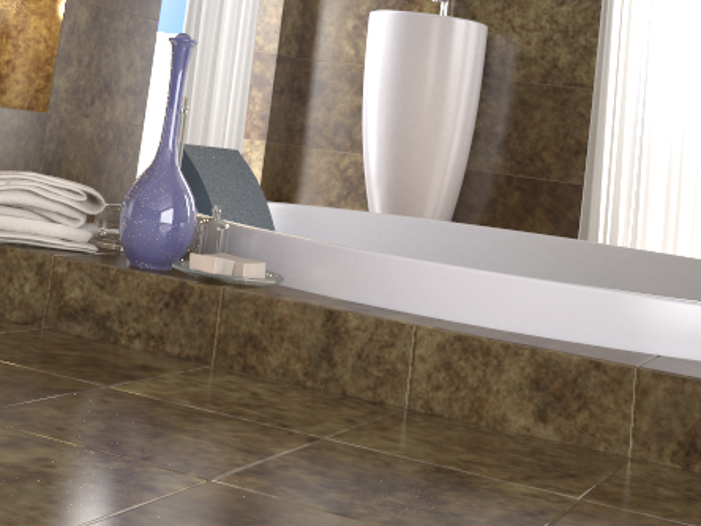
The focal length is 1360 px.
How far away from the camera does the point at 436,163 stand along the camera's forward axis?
519cm

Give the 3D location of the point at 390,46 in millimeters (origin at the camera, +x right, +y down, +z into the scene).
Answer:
(159, -783, 5153)

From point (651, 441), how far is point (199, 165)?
1.53m

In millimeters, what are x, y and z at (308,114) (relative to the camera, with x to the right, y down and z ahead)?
(-168, -592, 5752)

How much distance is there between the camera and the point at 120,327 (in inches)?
95.3

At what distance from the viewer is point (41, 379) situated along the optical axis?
203cm

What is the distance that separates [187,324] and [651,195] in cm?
322

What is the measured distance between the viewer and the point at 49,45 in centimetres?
412

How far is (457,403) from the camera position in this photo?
2.21 m

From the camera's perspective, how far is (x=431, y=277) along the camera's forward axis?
7.72 feet

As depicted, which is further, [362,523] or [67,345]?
[67,345]

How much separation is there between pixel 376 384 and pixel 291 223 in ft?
4.85

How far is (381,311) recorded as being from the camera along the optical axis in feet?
7.63

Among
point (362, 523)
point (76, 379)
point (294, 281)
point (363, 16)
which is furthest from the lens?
point (363, 16)

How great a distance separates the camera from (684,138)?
17.0ft

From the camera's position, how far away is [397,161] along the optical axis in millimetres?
5187

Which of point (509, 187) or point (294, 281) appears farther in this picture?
point (509, 187)

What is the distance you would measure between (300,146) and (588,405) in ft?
12.2

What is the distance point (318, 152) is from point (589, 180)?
112 centimetres

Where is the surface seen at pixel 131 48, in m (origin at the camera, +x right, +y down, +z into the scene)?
(-0.72, -0.68, 4.51)

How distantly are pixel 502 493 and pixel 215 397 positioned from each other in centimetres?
49

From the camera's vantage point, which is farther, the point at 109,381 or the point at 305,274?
the point at 305,274

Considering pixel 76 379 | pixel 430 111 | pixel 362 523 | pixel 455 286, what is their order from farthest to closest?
pixel 430 111 > pixel 455 286 > pixel 76 379 > pixel 362 523
